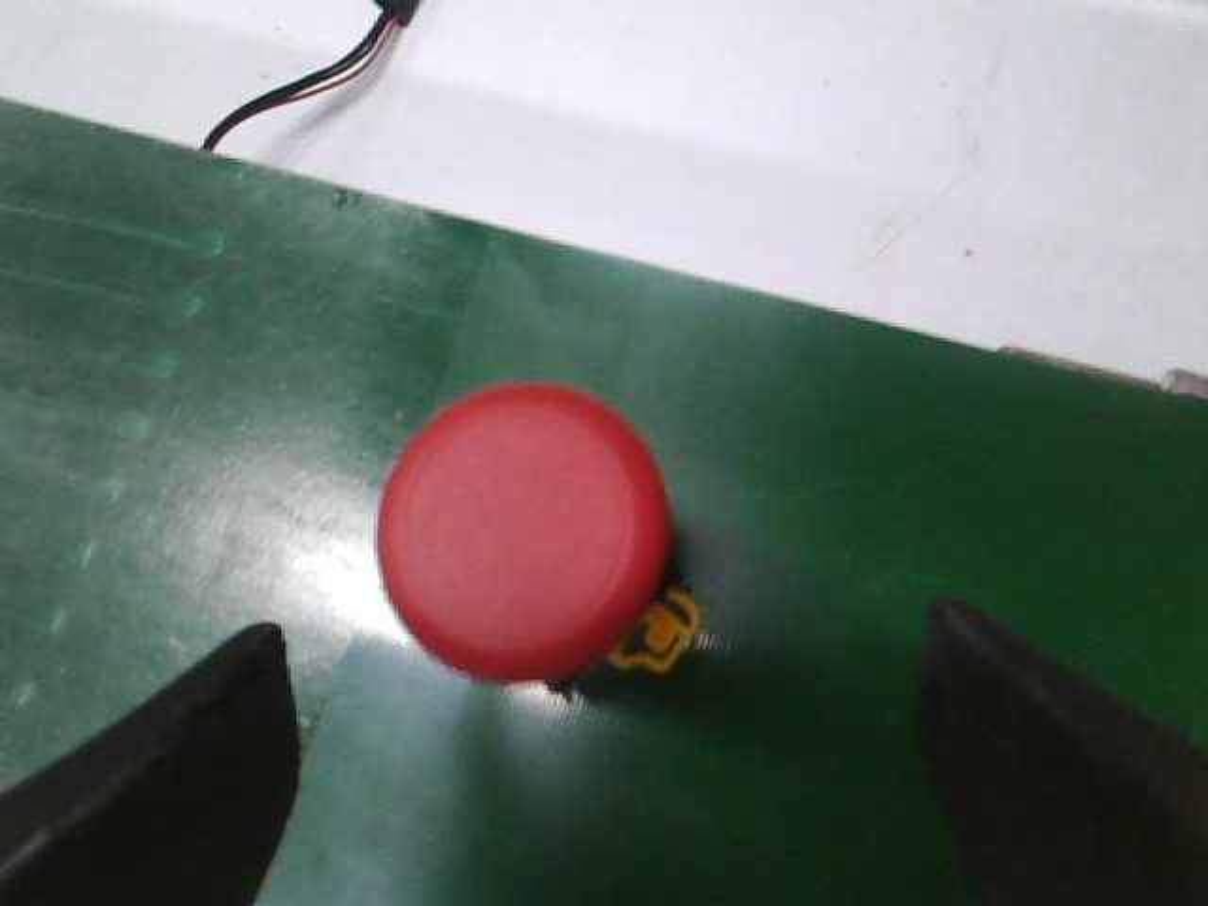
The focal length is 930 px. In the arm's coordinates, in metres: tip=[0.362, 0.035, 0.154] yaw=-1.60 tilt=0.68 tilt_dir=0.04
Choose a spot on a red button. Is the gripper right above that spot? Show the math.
Red button: pixel (523, 531)
Going straight down, the gripper lands at: (640, 704)
Gap right in the picture ≈ -0.010 m
Gap up in the picture ≈ 0.017 m
Picture right, in the arm's axes = (cos(yaw), sin(yaw)) = (cos(-1.60), sin(-1.60)) = (-0.029, -1.000)
Picture up, in the arm's axes = (-sin(yaw), cos(yaw)) = (1.000, -0.029)
Move = gap right · picture right + gap up · picture up = -0.010 · (-0.029, -1.000) + 0.017 · (1.000, -0.029) = (0.017, 0.010) m
Target = tip + move = (0.362, 0.035) + (0.017, 0.010) = (0.379, 0.045) m
Distance to move = √(0.017² + 0.010²) = 0.01972 m
Lined up (within 0.02 m)? 0.01972 < 0.02, so yes
